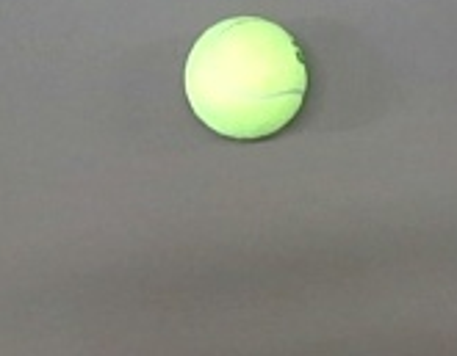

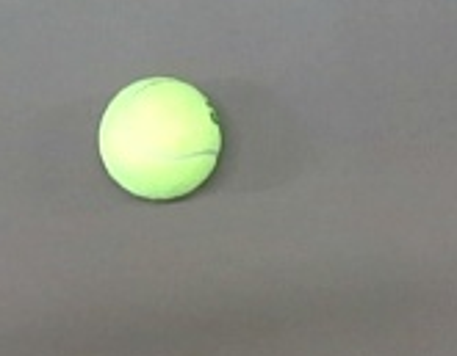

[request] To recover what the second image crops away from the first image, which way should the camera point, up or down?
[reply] down
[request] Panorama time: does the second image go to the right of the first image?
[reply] yes
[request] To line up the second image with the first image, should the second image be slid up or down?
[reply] up
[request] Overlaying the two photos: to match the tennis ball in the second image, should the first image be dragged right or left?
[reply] left
